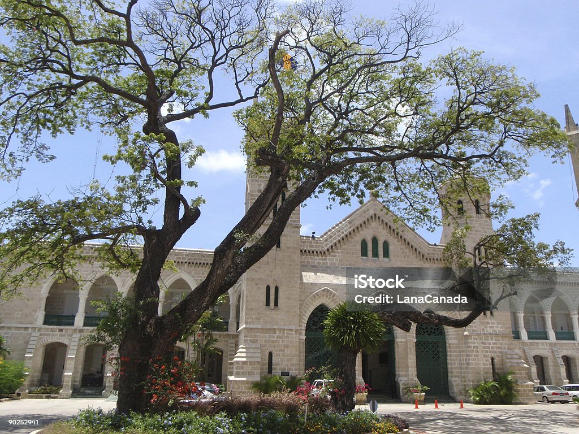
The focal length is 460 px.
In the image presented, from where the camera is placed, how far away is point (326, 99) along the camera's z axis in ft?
49.5

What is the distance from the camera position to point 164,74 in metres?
13.8

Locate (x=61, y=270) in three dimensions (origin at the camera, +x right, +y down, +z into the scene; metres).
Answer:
(-6.66, 1.58, 13.47)

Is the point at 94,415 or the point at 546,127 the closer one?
the point at 94,415

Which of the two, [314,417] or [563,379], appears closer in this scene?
[314,417]

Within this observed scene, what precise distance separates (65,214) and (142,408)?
4875 millimetres

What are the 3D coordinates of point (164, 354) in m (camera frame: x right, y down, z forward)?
(-3.03, 3.32, 11.17)

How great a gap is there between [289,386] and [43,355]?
45.3 ft

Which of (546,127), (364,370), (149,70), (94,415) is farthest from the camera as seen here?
(364,370)

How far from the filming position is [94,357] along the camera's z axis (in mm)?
28562

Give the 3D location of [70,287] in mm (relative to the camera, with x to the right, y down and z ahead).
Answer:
(-13103, 4221, 27656)

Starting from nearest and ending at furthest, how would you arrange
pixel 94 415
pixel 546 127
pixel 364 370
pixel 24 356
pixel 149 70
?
1. pixel 94 415
2. pixel 149 70
3. pixel 546 127
4. pixel 24 356
5. pixel 364 370

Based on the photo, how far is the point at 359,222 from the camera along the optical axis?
82.4 ft

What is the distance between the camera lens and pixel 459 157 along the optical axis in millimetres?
15359

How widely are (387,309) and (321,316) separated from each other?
8.26 meters

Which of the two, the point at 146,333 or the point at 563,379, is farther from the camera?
the point at 563,379

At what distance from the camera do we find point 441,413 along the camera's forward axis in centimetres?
1770

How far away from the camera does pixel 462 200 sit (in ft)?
89.6

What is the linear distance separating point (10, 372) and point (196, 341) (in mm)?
9570

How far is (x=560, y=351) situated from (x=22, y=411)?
31149 millimetres

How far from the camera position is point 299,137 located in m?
14.5

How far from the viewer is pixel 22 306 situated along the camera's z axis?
79.2 feet

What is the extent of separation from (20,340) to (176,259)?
878 cm
